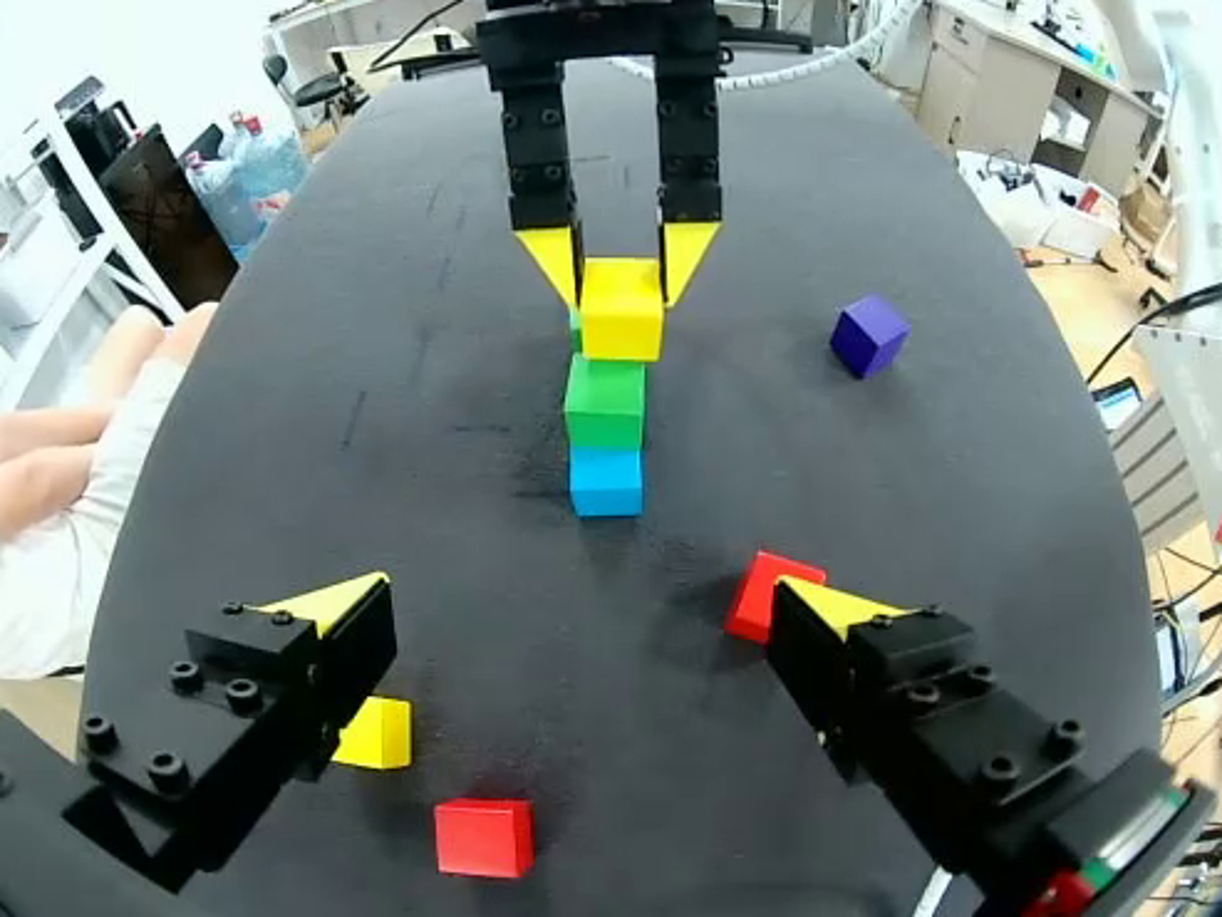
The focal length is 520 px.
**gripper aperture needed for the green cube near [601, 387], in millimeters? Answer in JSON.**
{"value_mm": 30}

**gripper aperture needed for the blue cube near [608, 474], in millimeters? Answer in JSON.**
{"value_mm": 29}

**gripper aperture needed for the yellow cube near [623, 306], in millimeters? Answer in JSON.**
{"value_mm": 30}

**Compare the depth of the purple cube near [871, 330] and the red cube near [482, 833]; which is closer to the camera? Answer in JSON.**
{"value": "red cube"}

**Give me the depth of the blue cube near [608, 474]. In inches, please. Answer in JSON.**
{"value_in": 8.6}

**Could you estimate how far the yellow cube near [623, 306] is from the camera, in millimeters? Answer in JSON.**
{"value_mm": 190}

